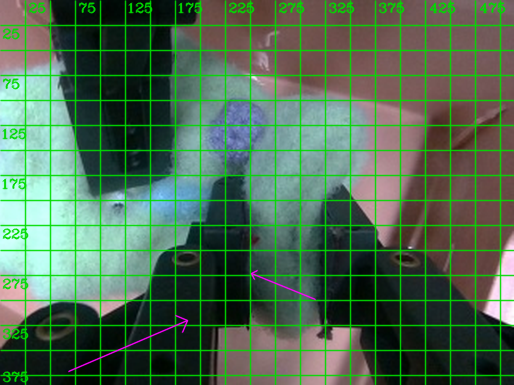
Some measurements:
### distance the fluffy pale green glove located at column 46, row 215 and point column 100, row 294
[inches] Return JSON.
{"result_in": 1}

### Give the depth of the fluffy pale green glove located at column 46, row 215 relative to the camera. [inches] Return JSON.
{"result_in": 3}

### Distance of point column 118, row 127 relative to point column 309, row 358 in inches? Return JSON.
{"result_in": 5}

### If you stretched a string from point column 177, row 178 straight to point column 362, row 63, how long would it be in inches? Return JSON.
{"result_in": 4}

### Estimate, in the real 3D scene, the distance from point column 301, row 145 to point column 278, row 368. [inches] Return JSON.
{"result_in": 5}

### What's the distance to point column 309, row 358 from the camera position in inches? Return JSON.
{"result_in": 6}

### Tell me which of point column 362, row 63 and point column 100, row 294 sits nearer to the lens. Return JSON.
{"result": "point column 100, row 294"}

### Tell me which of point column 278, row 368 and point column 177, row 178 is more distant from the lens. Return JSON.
{"result": "point column 278, row 368"}

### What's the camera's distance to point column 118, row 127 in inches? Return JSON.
{"result_in": 3}

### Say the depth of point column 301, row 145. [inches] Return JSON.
{"result_in": 3}

